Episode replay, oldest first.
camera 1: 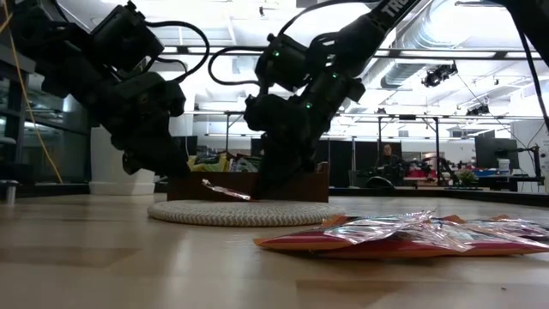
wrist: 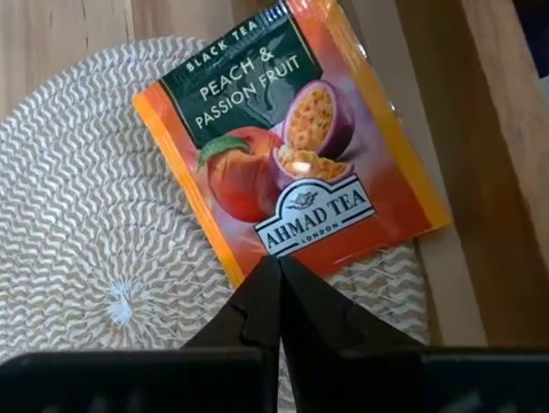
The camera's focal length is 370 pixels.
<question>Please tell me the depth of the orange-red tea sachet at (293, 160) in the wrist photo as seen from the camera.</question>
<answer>4.2 inches or so.</answer>
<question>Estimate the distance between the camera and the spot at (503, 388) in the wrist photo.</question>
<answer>It's 1.5 inches away.</answer>
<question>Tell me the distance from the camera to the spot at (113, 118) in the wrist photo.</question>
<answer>5.5 inches or so.</answer>
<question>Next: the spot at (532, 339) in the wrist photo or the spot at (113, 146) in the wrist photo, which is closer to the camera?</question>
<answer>The spot at (532, 339) in the wrist photo is closest.</answer>
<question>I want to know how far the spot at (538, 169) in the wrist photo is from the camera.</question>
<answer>The spot at (538, 169) in the wrist photo sits about 4.4 inches away.</answer>
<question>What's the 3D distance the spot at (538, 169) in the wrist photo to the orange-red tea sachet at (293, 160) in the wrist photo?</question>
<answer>Around 2.8 inches, point to point.</answer>
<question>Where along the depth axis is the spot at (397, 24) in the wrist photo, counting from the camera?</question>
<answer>Estimated at 5.0 inches.</answer>
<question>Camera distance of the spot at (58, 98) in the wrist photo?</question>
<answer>About 5.8 inches from the camera.</answer>
